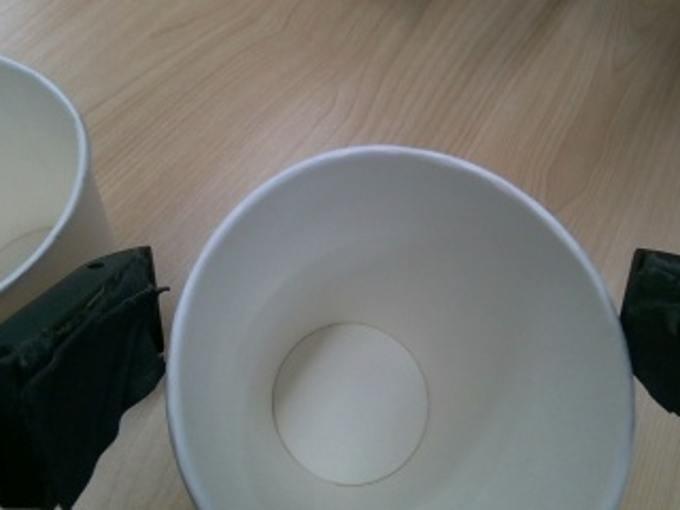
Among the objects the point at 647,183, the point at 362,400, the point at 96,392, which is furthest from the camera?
the point at 647,183

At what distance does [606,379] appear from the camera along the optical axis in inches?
3.23

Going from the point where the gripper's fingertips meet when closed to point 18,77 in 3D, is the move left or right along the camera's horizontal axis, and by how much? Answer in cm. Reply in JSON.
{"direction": "left", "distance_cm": 9.3}

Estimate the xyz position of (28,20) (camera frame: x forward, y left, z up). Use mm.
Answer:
(230, 156, 118)

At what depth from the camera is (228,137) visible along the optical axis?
0.23m

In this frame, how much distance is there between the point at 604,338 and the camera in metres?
0.08

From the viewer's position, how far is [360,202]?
0.11 meters

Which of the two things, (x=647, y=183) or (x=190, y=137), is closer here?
(x=190, y=137)

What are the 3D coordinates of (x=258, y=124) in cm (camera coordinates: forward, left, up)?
(23.1, 4.1, 6.5)

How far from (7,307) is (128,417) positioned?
0.283ft

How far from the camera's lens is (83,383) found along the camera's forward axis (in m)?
0.07

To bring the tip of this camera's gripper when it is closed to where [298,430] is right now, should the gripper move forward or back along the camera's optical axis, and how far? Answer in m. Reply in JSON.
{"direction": "forward", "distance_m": 0.045}

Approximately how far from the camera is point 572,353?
0.293 feet

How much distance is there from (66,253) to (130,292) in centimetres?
4.4

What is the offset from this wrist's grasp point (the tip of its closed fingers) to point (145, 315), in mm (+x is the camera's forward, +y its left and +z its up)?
(-34, 43, -3)

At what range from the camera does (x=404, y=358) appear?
16.1 centimetres

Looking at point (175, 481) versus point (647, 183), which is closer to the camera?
point (175, 481)

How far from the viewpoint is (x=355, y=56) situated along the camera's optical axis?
0.852 feet

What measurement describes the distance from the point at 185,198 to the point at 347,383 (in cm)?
11.2

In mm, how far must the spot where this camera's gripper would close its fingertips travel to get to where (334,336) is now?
57

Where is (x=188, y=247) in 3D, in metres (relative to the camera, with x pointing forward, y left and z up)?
(0.201, 0.066, 0.003)

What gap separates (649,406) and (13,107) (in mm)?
275

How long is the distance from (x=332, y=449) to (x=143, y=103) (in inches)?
7.14

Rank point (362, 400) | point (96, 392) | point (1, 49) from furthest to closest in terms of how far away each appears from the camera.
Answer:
point (1, 49), point (362, 400), point (96, 392)

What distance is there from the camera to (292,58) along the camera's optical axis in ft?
0.82

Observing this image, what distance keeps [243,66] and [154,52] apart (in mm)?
46

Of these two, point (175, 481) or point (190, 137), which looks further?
point (190, 137)
